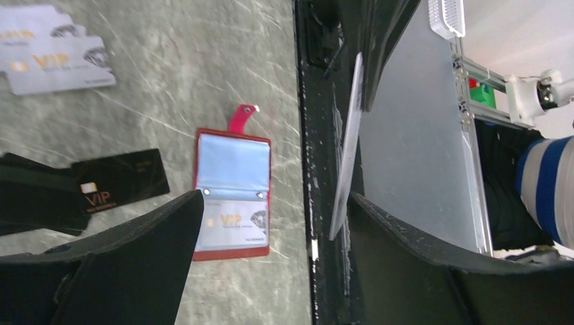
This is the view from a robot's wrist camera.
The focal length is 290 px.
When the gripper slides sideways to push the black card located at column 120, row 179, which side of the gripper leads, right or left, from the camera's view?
Left
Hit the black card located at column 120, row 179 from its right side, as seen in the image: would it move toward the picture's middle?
No
